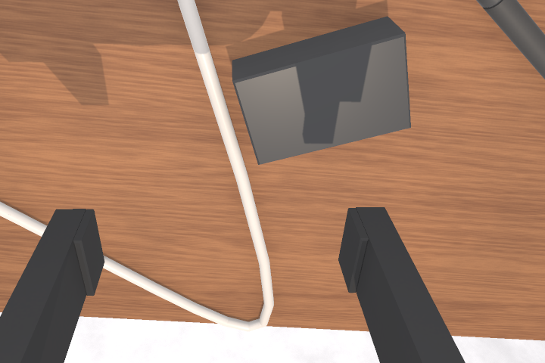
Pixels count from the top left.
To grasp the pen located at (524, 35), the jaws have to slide right.
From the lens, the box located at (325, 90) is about 0.160 metres away.
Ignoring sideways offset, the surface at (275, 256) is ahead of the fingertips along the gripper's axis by 0.077 metres.
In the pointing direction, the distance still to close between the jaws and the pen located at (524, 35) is 0.061 metres.
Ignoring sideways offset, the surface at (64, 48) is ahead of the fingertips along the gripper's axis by 0.073 metres.
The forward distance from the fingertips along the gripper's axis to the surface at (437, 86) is 0.072 metres.
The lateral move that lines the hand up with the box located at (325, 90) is 0.038 metres right.
